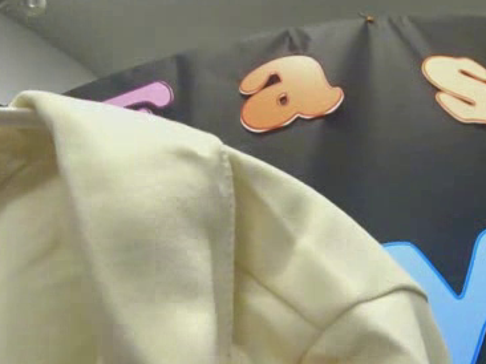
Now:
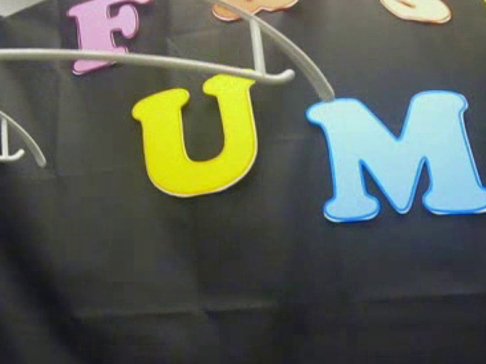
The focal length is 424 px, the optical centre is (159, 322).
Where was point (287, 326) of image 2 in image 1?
out of view
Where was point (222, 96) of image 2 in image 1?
hidden
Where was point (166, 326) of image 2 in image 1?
out of view
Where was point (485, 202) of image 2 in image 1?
out of view
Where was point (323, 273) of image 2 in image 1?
out of view
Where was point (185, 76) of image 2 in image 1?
hidden
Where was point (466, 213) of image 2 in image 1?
out of view
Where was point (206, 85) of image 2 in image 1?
hidden
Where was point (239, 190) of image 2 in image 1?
out of view
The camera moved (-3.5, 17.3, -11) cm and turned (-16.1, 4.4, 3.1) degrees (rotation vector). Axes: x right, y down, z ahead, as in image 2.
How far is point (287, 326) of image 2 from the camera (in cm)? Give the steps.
In image 1: out of view, so can't triangulate
Depth ≈ 79.4 cm
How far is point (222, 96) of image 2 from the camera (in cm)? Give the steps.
In image 1: hidden, so can't triangulate
Depth ≈ 77.4 cm
